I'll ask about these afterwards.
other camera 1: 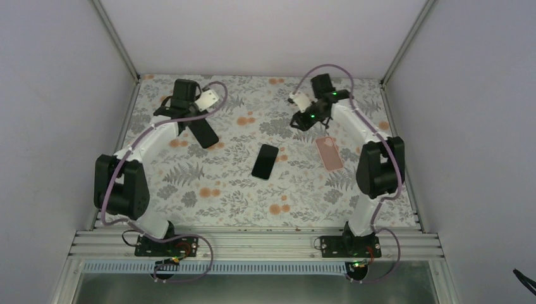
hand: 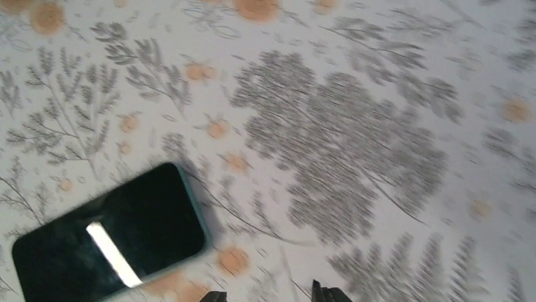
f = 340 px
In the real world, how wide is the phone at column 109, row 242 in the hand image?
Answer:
6.8 cm
